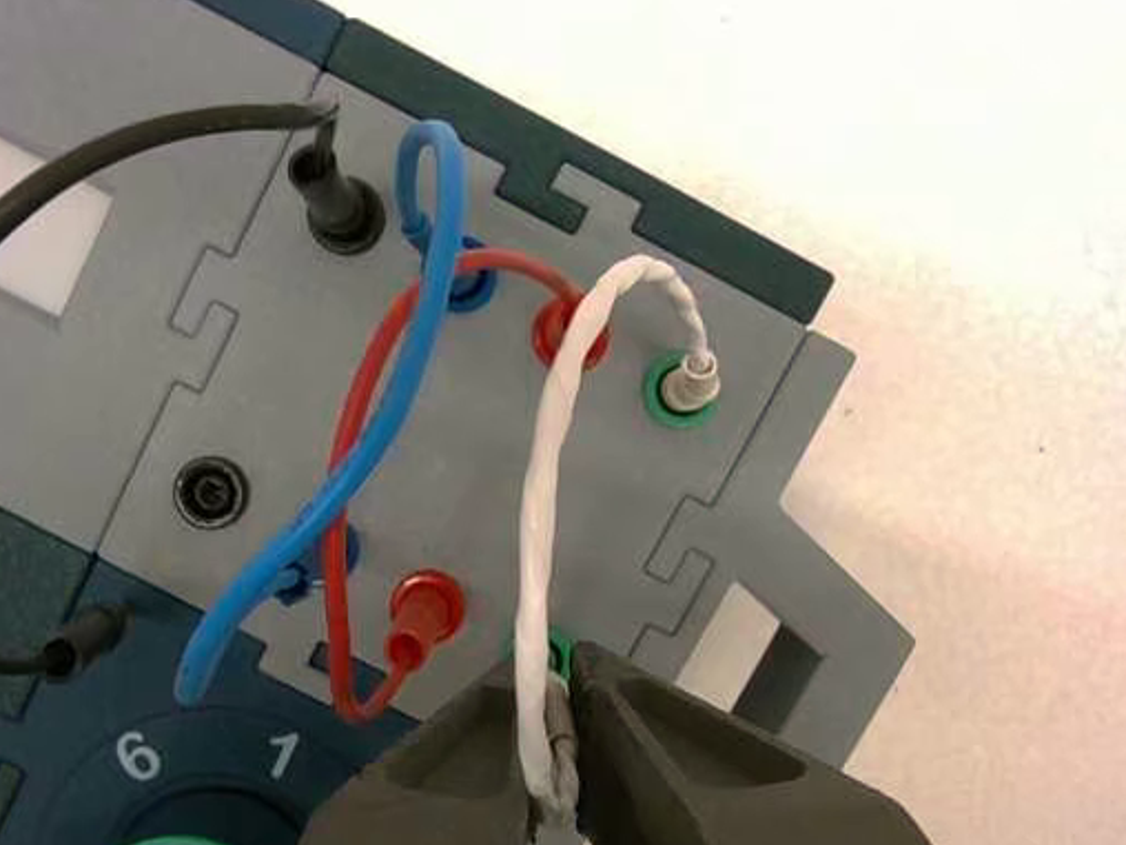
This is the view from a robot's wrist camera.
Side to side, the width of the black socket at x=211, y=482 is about 1.4 cm.
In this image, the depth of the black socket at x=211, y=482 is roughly 17.6 cm.
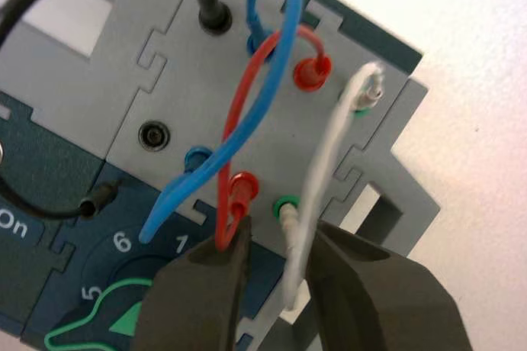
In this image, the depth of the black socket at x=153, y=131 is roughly 14.3 cm.
